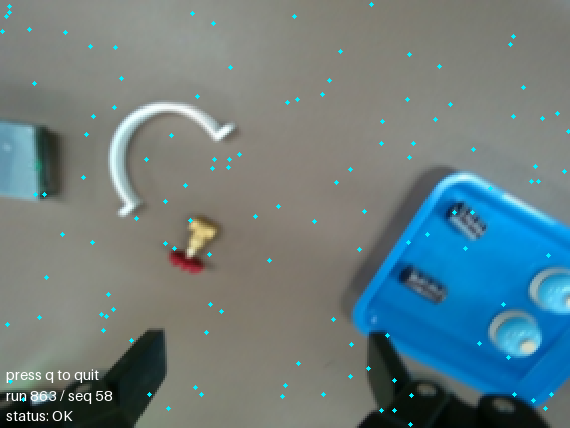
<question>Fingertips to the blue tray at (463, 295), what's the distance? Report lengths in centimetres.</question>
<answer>around 43.9 centimetres</answer>
